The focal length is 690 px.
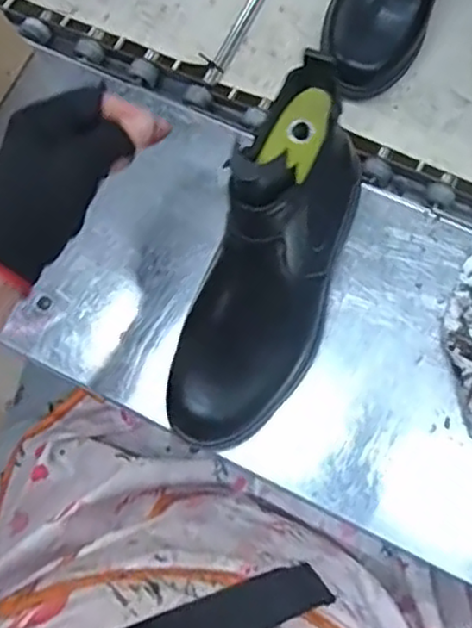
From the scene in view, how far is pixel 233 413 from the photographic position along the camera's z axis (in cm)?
49.4

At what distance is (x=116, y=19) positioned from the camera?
632 millimetres

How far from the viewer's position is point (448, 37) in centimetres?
57.8

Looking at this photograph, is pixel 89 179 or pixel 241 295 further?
pixel 241 295

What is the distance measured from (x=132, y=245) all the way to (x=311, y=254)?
16.5cm

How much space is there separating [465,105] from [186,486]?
0.384 m

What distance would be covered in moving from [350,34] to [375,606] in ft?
1.425

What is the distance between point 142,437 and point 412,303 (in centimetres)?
23.3

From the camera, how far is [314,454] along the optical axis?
1.815 ft

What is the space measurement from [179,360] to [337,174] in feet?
0.550

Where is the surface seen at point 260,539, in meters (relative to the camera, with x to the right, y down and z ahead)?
(0.017, 0.136, 0.460)

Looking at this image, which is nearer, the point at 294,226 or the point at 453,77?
the point at 294,226

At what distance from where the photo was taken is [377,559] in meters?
0.555

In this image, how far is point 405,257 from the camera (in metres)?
0.521

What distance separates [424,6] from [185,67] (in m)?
0.221

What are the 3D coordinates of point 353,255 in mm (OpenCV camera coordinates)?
(91, -45, 529)

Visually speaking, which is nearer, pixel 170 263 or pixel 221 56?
pixel 170 263

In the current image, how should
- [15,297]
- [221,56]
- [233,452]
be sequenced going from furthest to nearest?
[221,56], [233,452], [15,297]

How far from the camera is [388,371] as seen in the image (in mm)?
516

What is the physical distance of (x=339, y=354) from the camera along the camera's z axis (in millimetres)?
525

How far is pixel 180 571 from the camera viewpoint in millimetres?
414

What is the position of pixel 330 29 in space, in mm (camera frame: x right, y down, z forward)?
(81, -250, 572)

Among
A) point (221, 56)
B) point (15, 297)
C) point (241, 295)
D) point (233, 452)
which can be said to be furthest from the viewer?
point (221, 56)
